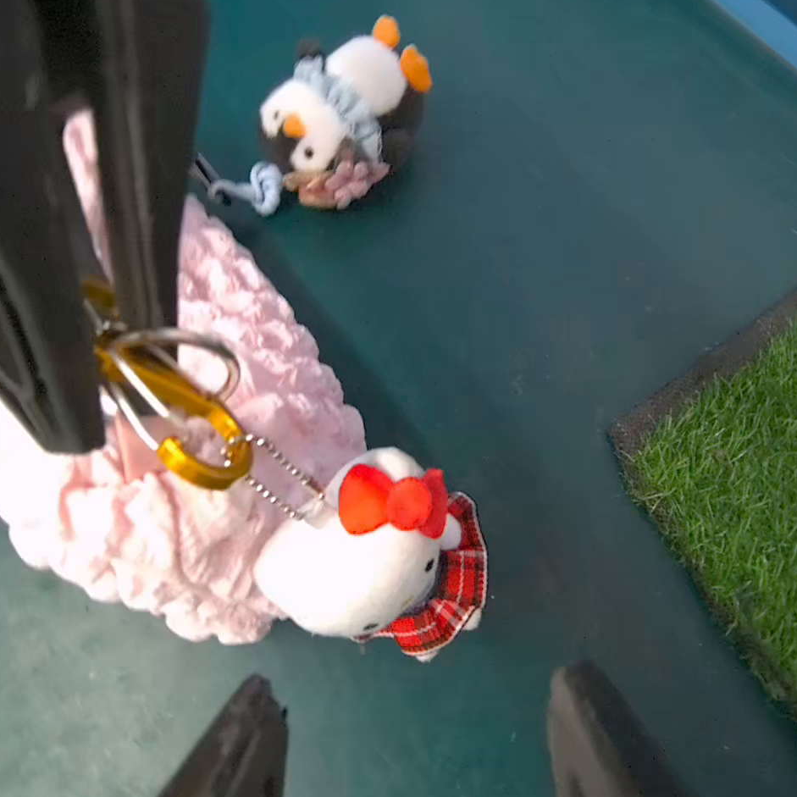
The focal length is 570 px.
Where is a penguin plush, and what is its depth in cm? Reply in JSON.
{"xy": [341, 117], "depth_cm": 34.2}
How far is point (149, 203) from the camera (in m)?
0.111
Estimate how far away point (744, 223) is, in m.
0.401
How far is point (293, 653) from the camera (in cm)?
27.3
